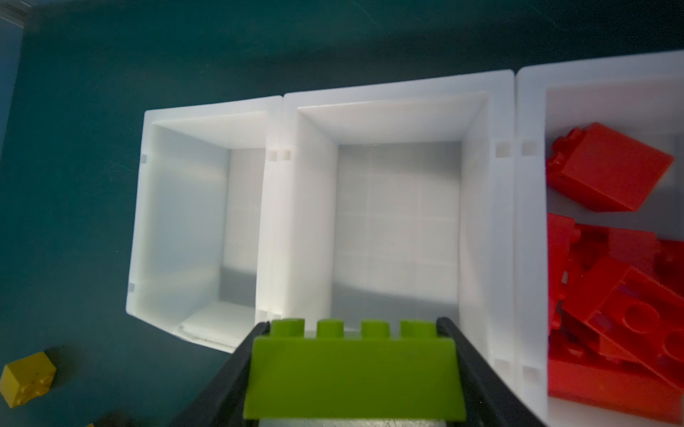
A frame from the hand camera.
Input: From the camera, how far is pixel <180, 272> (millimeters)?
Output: roughly 195mm
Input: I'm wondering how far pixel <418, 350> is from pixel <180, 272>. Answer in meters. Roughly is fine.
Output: roughly 0.20m
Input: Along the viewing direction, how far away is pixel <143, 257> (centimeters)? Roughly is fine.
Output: roughly 17cm
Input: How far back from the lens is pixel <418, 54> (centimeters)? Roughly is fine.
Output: roughly 19cm
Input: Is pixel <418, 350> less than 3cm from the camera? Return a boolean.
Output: false
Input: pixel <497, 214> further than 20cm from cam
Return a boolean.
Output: false
